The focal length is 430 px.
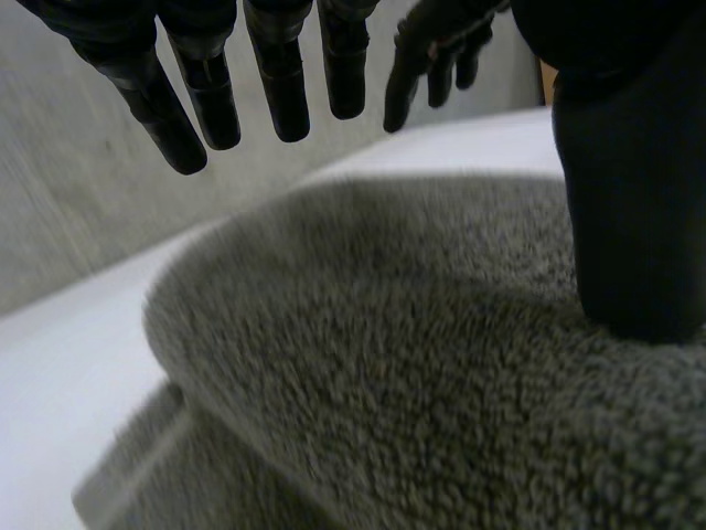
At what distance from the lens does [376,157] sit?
761mm

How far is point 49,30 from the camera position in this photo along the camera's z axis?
1.728 feet

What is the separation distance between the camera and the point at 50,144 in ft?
1.776

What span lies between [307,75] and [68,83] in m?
0.365

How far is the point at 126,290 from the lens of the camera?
0.471m

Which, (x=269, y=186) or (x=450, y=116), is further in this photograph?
(x=450, y=116)

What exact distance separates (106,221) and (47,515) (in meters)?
0.481

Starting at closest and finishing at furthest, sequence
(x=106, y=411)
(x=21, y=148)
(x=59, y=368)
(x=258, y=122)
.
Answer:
1. (x=106, y=411)
2. (x=59, y=368)
3. (x=21, y=148)
4. (x=258, y=122)

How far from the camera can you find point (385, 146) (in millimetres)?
833

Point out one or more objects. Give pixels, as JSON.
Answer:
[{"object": "towel", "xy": [386, 363]}]

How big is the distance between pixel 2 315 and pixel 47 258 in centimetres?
8.4

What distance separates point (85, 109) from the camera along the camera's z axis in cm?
56.0

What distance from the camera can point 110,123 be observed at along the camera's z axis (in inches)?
22.82

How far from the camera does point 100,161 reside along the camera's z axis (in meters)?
0.578

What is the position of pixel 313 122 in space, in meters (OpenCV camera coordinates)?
(-0.072, -0.264, 0.777)

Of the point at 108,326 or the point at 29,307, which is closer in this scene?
the point at 108,326

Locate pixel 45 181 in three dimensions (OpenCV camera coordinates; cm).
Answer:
(-39.0, -11.0, 54.3)

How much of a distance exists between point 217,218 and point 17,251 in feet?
0.857
